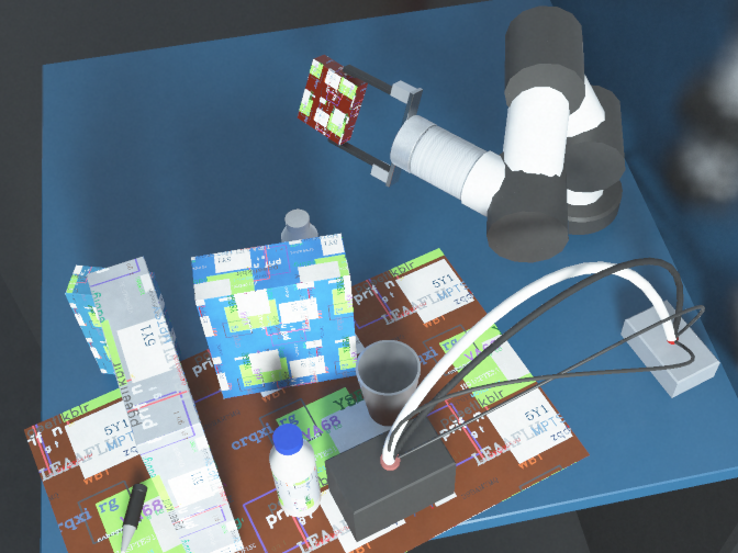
Prompt: Out of the box at (161,408) and the surface at (457,207), which is closer in?
Response: The box at (161,408).

Prompt: Out of the bottle at (294,471) and the cup at (387,376), which is closer in?
Response: The bottle.

Prompt: Out of the surface at (210,323) and the surface at (238,168), which is closer in?
Response: The surface at (210,323).

